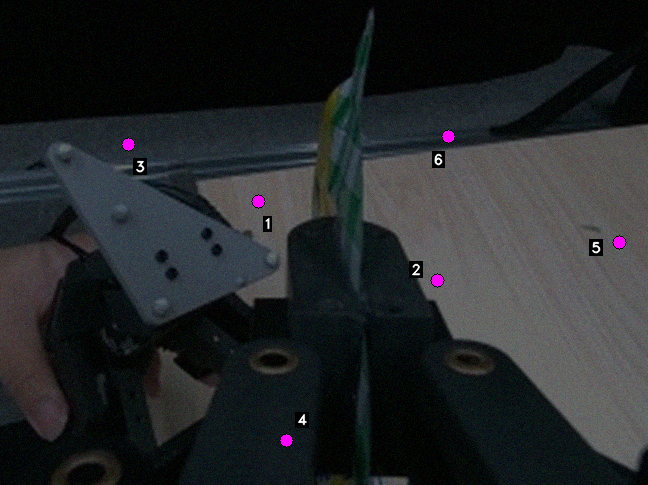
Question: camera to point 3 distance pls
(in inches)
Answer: 52.3

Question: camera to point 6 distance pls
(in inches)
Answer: 55.9

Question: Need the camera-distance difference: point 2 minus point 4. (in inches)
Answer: 15.0

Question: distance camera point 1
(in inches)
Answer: 18.7

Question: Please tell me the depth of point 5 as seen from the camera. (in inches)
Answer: 18.8

